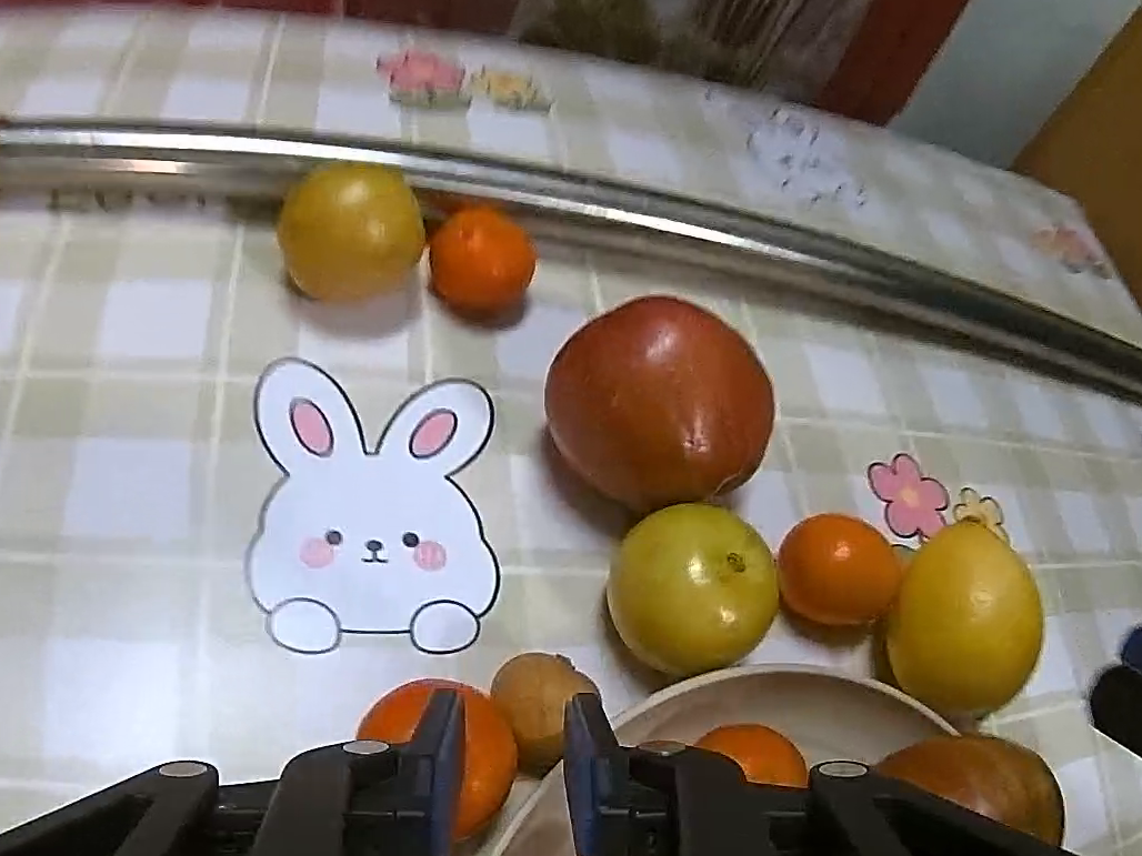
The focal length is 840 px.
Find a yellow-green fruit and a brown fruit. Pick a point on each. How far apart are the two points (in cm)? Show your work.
Yellow-green fruit: at (967, 622), depth ≈ 22.0 cm
Brown fruit: at (658, 401), depth ≈ 21.9 cm
Offset across the image ≈ 11.5 cm
Depth offset = 22.0 - 21.9 = 0.1 cm
Distance = sqrt(offset across the image^2 + depth offset^2) = sqrt(11.5^2 + 0.1^2) = 11.5 cm
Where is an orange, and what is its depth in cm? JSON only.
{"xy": [837, 566], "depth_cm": 24.1}
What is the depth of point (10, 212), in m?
0.250
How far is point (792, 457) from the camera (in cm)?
29.4
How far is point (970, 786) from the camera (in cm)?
17.7
